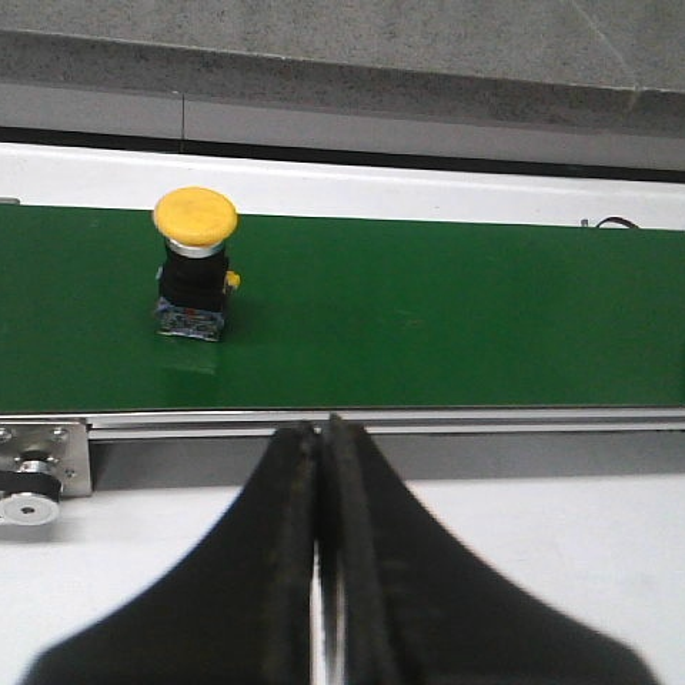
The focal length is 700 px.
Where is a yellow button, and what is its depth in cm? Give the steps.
Location: (197, 217)
Endpoints: (153, 216), (237, 216)
Size in pixels = 237 - 153 = 84 px
True size ≈ 3.7 cm
Distance = focal length * true size / size in pixels = 700 * 3.7 / 84 = 30.8 cm
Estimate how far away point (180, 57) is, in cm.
52.6
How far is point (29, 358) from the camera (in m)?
0.340
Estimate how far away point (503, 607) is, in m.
0.066
